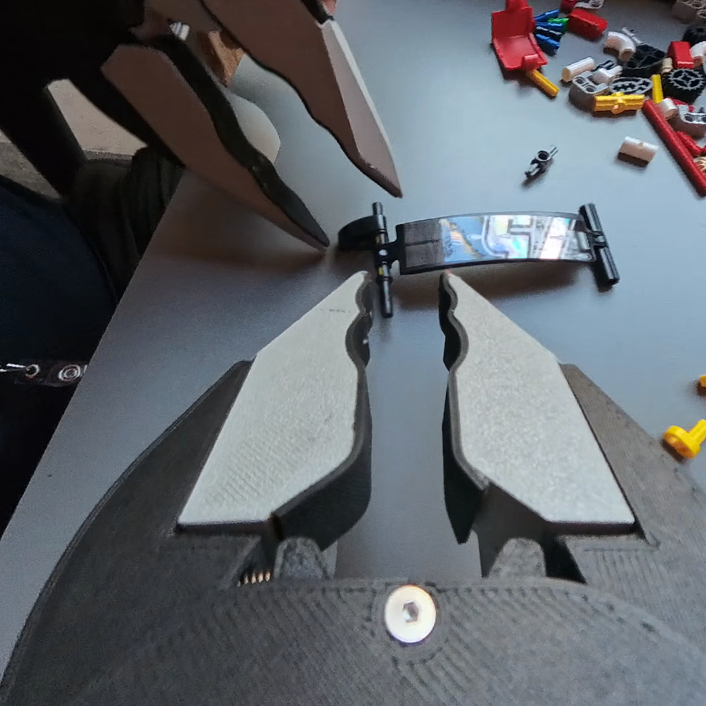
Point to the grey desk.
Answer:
[538, 328]

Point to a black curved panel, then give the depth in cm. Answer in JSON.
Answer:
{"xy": [489, 242], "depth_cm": 16.7}

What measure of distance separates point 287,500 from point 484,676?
3.5 cm

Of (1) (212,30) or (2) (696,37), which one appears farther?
(2) (696,37)

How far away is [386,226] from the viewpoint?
184mm

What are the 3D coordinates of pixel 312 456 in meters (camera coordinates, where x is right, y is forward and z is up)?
(-0.006, 0.077, -0.017)

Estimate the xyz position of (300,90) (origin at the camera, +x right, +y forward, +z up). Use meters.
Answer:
(-0.017, 0.148, 0.093)

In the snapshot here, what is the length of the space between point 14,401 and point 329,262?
0.523 ft

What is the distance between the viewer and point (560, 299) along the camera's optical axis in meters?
0.173

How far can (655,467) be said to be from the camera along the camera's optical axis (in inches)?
2.66

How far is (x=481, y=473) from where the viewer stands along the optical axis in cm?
7.0

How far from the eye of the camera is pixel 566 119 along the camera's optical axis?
0.206 m

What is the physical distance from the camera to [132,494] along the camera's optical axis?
0.243 ft

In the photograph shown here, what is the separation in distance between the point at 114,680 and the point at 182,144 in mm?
171

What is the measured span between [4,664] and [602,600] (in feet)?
0.632

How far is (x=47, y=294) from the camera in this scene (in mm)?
257

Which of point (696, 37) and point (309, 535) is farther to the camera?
point (696, 37)

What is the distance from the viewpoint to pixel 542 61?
0.715 ft
